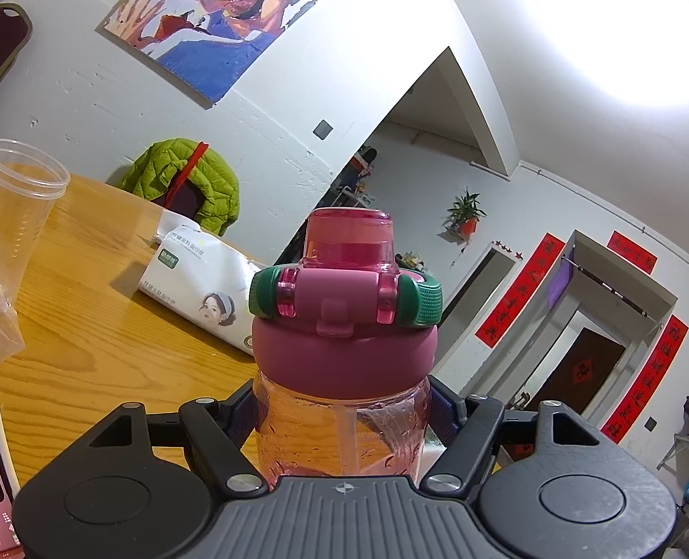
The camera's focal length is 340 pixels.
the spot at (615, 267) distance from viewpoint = 2.24 m
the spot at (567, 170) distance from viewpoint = 2.44 m
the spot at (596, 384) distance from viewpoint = 3.03 m
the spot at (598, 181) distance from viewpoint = 2.19 m
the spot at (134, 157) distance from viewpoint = 1.21 m
